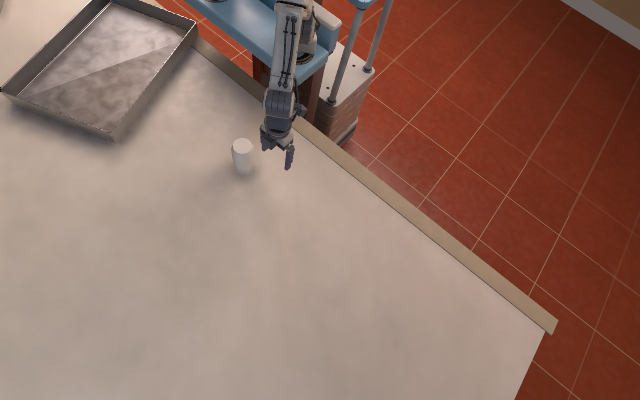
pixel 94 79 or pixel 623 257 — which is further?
pixel 623 257

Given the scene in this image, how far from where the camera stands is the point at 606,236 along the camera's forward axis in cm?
230.5

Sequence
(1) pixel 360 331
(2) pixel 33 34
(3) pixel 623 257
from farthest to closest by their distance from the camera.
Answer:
(3) pixel 623 257, (2) pixel 33 34, (1) pixel 360 331

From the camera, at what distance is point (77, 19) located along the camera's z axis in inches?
48.06

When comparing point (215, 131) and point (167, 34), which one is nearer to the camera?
point (215, 131)

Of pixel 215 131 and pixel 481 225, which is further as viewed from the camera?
pixel 481 225

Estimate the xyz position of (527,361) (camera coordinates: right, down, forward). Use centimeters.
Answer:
(62.6, 48.7, 101.7)

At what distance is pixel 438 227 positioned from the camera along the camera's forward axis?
1.148 meters

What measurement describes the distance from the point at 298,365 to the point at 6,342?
0.738 metres

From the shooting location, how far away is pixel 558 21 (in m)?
3.198

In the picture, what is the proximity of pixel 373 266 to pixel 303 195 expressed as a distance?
1.061 feet

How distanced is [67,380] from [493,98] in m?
2.987

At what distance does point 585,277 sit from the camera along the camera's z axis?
2.156 metres

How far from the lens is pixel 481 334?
1029mm

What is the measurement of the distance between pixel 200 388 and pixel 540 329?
3.361 feet

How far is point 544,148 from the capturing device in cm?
253.9

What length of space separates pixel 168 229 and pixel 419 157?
1791mm

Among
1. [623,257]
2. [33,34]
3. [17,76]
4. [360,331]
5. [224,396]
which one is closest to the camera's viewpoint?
[224,396]

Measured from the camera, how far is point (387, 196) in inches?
45.93

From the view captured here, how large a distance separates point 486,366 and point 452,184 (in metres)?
1.483

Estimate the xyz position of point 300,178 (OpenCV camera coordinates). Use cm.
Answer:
(-6.6, -7.3, 114.9)

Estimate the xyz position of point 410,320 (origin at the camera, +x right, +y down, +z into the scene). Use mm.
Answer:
(272, 363, 1014)

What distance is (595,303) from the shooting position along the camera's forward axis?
209.4 centimetres
